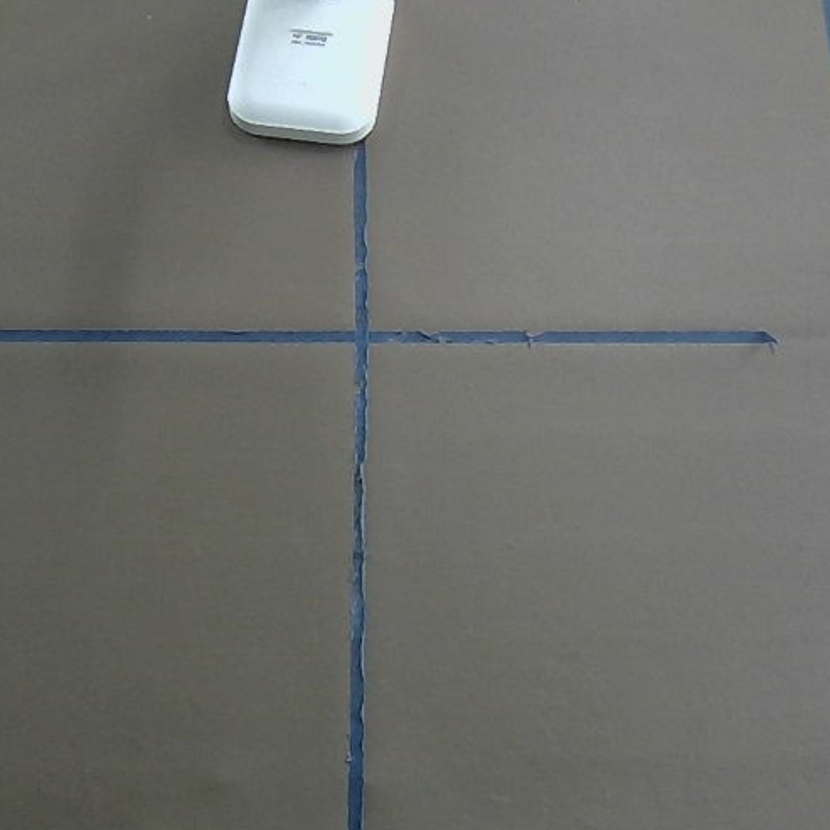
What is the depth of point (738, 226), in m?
0.934
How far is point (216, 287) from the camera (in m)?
0.908
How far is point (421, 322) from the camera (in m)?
0.899
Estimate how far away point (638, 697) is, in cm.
79.7
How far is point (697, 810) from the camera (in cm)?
77.4
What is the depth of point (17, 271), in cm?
91.5
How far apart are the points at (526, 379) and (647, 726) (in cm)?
26.9
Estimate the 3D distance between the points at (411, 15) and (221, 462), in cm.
43.5
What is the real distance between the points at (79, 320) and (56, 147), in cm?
16.0
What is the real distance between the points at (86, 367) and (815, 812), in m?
0.602
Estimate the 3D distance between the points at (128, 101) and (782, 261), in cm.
54.5
